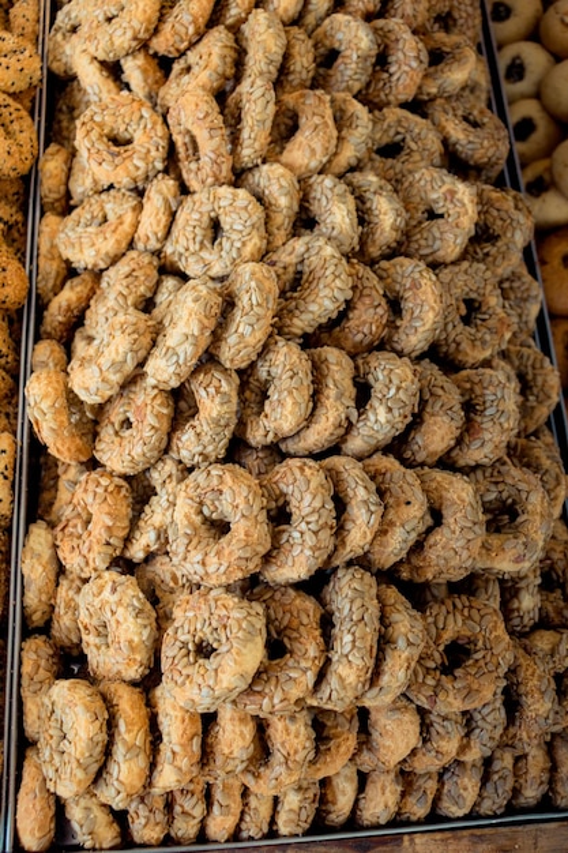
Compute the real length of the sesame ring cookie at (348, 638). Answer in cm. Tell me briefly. The longest visible dimension of the sesame ring cookie at (348, 638) is 6.3 centimeters.
